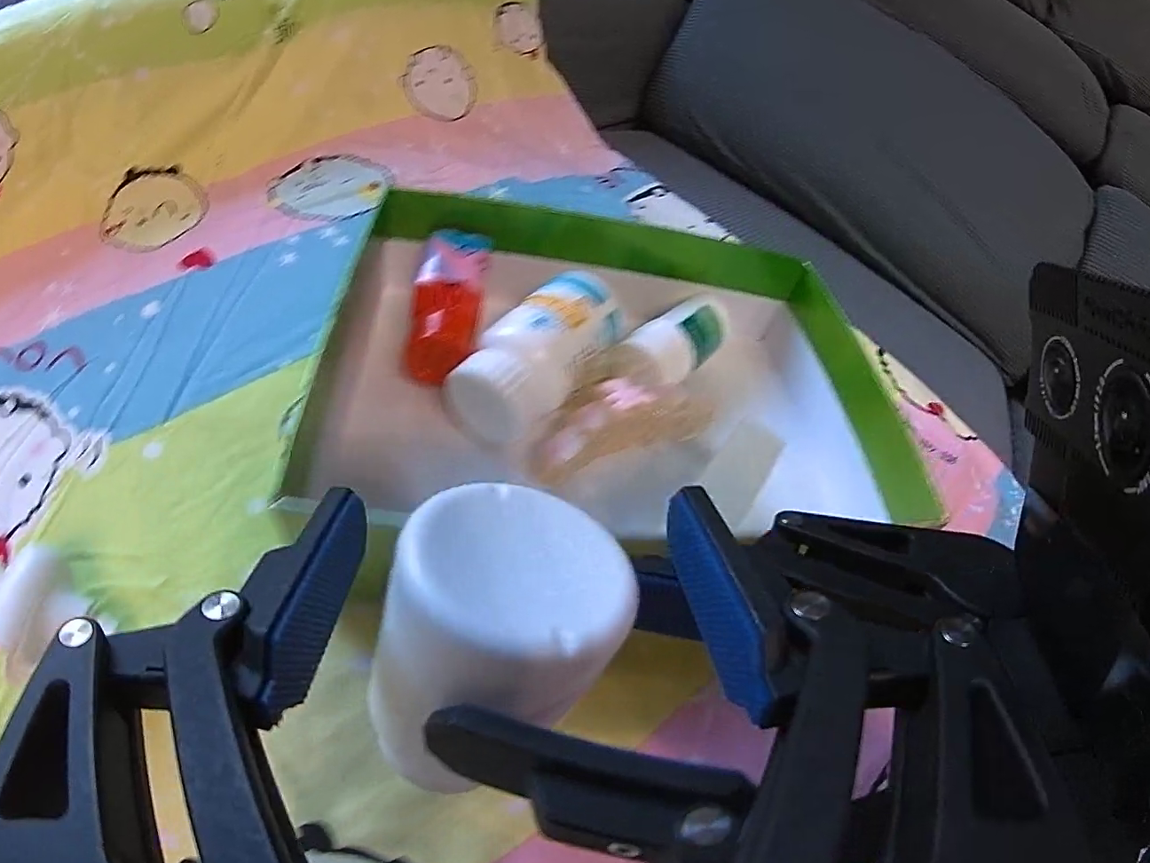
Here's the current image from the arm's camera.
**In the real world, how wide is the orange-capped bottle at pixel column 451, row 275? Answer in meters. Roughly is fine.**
0.03

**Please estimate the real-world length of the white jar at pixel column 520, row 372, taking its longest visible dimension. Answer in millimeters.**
106

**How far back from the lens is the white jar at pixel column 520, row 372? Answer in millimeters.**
242

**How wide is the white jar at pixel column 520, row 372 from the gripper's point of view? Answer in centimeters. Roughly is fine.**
5

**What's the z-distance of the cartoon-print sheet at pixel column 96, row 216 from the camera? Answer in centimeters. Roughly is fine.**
33

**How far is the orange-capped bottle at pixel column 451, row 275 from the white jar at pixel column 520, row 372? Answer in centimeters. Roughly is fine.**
7

